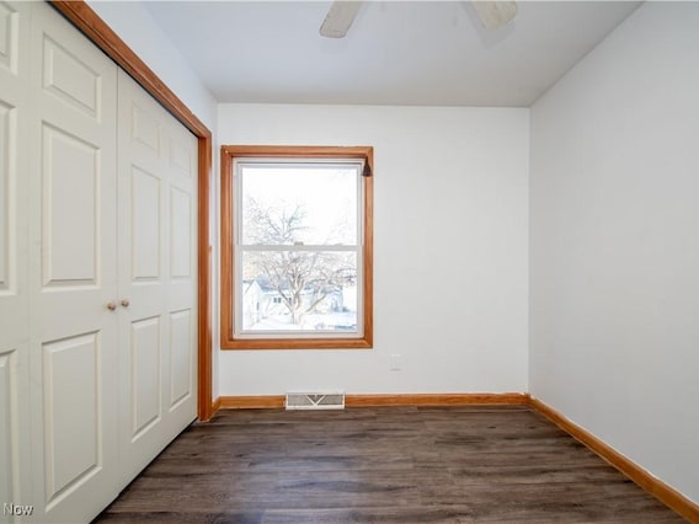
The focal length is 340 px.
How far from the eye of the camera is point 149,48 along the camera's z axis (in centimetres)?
181

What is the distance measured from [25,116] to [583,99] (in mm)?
2855

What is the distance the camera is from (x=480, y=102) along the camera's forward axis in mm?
2737

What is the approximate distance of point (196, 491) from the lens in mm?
1711

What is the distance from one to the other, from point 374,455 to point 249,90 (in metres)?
2.69

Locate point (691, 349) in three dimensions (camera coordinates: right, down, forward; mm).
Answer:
(1526, 393, 1465)

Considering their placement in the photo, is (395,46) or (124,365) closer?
(124,365)

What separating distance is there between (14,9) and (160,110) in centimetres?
87

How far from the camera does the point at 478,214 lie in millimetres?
2809

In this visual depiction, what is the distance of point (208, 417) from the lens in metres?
2.52

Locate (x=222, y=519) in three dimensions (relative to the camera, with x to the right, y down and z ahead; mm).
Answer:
(-566, 1151, 1522)

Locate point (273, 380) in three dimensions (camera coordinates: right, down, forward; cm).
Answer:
(-61, 97, 277)

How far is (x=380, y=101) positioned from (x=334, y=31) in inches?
50.8

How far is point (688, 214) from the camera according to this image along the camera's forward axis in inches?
58.1

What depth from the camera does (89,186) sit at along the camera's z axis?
1.47 m

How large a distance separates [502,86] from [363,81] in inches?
41.2

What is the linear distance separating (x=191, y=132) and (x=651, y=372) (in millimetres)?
3103

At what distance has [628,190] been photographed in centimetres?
181

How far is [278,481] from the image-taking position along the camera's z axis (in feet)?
5.83

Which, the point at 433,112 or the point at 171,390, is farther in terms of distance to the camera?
the point at 433,112

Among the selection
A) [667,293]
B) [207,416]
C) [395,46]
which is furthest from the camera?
[207,416]

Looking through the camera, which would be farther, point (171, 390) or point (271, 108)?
point (271, 108)

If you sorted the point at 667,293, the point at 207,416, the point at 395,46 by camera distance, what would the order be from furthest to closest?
the point at 207,416
the point at 395,46
the point at 667,293
